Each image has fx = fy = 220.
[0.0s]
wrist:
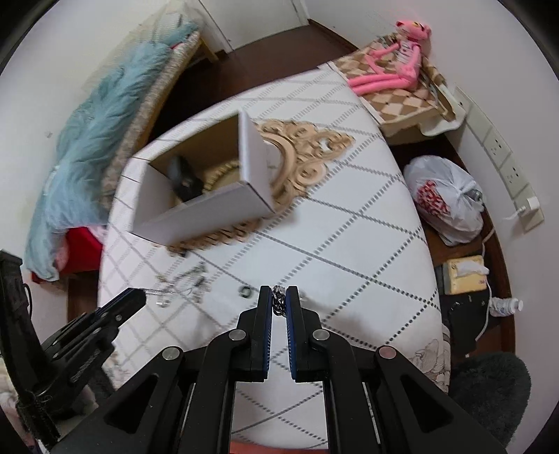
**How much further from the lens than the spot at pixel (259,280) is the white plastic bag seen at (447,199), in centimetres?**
17.4

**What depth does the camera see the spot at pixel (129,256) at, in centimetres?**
32.8

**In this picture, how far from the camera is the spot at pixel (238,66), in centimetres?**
137.1

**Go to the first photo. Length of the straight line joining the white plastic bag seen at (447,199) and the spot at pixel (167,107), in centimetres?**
214.0

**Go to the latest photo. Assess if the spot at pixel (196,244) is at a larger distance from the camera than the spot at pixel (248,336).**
Yes

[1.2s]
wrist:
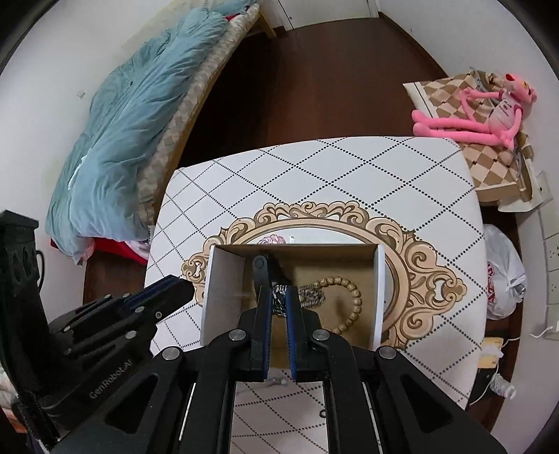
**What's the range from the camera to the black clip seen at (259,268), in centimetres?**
22.6

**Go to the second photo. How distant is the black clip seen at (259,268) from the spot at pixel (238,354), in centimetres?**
15.7

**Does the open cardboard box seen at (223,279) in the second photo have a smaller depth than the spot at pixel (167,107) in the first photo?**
Yes

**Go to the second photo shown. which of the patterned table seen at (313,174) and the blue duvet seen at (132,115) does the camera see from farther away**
blue duvet

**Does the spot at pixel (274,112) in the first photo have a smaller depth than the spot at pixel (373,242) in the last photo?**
No

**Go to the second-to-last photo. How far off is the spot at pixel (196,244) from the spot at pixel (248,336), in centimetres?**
22.6

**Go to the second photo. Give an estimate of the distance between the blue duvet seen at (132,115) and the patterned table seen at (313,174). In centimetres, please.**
56.4

